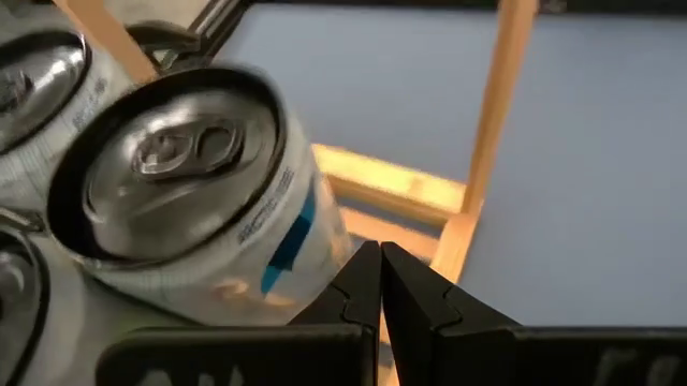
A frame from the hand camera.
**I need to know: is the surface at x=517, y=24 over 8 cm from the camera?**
yep

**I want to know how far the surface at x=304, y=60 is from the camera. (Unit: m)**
It's roughly 0.331 m from the lens.

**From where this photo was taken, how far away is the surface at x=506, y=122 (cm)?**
Roughly 25.1 cm from the viewpoint.

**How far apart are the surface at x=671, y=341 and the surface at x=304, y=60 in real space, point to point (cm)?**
The distance is about 33.7 cm.

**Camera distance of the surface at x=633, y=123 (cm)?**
It's 23.2 cm away.

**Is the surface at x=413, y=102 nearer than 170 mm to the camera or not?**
nope

